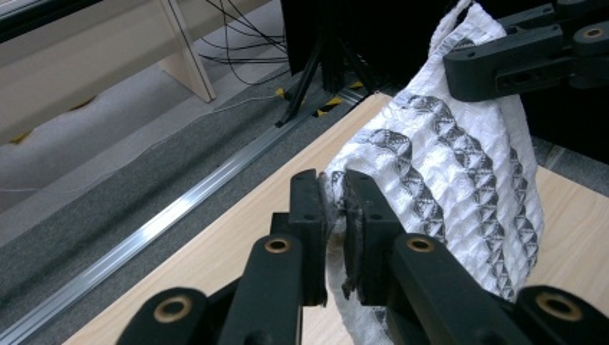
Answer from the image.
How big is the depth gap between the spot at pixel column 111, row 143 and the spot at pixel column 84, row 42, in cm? 40.8
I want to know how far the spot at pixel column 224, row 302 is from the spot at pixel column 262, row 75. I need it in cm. 179.6
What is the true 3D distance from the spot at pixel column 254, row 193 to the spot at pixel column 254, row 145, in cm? 94.2
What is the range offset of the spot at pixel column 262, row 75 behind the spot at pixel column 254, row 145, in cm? 34.8
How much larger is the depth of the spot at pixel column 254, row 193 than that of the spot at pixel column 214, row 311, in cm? 42.3
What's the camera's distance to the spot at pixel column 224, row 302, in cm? 6.3
